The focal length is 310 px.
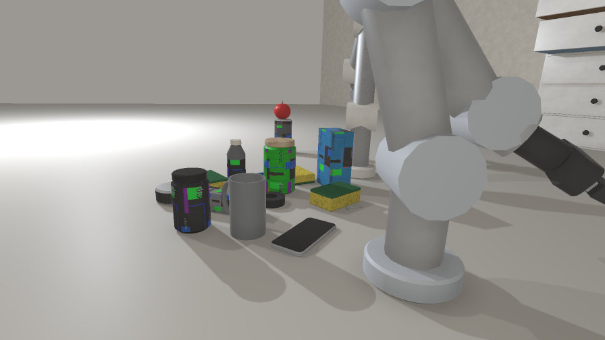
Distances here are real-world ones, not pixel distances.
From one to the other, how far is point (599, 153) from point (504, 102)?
1.632 metres

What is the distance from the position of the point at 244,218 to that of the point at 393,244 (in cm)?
26.0

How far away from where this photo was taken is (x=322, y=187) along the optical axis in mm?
763

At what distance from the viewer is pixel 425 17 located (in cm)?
34.8

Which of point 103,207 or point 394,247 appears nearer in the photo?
point 394,247

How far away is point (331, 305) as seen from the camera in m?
0.401

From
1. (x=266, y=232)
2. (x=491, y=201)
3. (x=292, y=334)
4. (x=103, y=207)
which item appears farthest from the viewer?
(x=491, y=201)

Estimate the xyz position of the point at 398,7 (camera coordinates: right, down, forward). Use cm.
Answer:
(10.2, -17.4, 32.9)

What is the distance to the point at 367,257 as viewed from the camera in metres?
0.456

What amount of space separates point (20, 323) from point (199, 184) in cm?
29.2

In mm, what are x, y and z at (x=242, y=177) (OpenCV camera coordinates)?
(-116, 14, 598)

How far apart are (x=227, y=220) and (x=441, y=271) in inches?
16.38

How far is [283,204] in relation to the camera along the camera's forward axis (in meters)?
0.736

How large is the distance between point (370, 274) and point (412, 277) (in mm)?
62

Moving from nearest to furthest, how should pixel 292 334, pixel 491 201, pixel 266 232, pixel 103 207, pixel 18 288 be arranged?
pixel 292 334
pixel 18 288
pixel 266 232
pixel 103 207
pixel 491 201

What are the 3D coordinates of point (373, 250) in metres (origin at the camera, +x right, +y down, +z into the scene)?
(0.108, 0.123, 0.471)

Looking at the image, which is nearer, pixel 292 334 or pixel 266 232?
pixel 292 334

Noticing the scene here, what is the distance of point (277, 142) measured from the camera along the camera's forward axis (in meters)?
0.773

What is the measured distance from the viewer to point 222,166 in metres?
1.078

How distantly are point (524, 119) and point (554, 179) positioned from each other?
9.8 cm

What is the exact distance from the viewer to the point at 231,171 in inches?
33.71

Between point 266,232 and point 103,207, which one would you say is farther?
point 103,207

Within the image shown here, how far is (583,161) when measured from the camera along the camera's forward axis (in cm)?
41.9
